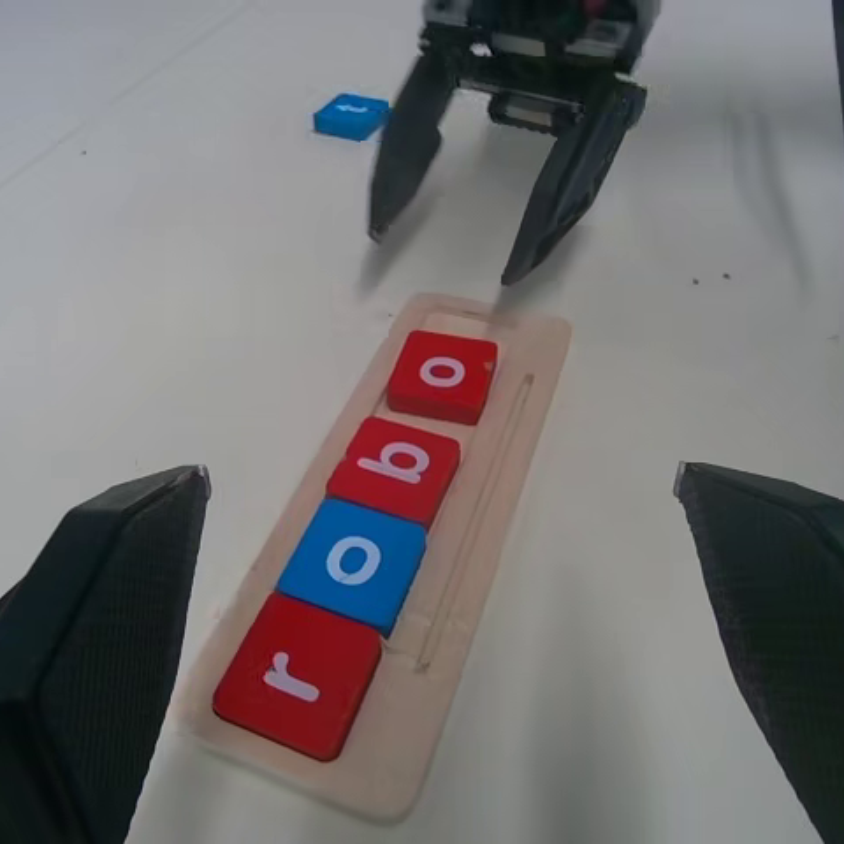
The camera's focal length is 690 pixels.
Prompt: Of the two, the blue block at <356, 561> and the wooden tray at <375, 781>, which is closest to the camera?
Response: The wooden tray.

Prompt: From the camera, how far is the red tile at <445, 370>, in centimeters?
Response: 22.1 centimeters.

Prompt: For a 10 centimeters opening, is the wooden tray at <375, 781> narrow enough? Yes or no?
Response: Yes.

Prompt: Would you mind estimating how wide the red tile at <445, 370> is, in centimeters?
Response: 3.1 centimeters.

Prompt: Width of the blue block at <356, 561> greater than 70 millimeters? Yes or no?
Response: No.

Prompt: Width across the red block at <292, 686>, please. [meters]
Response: 0.031 meters.

